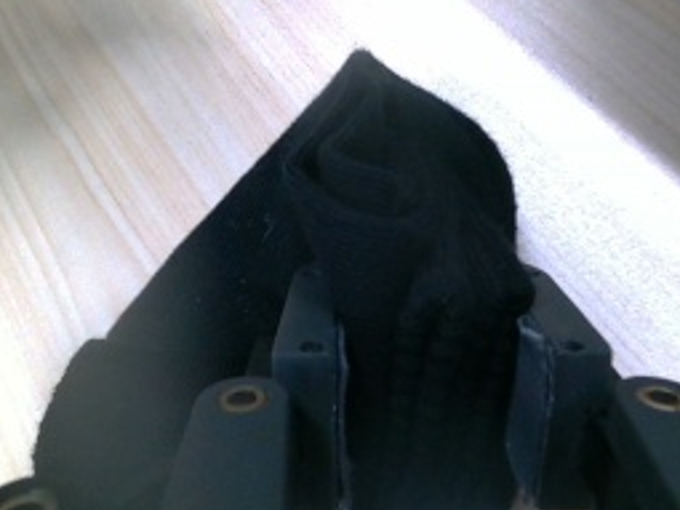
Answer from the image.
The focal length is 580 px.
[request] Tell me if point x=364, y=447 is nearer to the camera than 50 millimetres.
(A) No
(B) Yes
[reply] (A) No
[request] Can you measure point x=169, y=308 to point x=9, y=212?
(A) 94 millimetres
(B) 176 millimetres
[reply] (A) 94 millimetres
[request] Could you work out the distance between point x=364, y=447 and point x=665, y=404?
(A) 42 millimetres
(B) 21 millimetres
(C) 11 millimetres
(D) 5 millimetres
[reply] (A) 42 millimetres
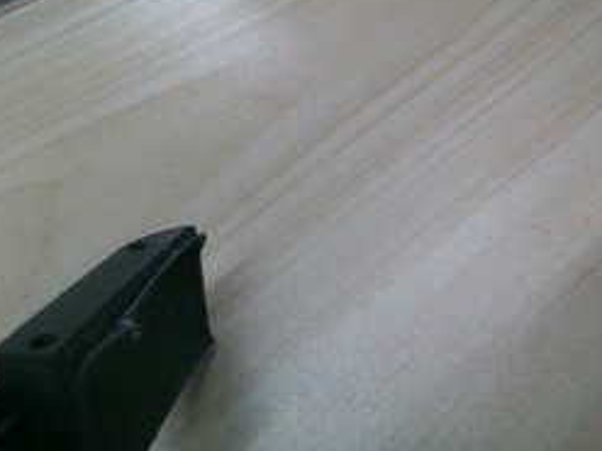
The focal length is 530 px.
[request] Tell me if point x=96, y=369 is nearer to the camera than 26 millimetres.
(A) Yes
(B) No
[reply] (B) No
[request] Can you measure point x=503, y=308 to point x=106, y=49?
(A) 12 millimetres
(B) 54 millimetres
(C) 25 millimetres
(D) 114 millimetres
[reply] (D) 114 millimetres
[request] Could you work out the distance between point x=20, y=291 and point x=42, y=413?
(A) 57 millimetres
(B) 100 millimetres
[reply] (A) 57 millimetres
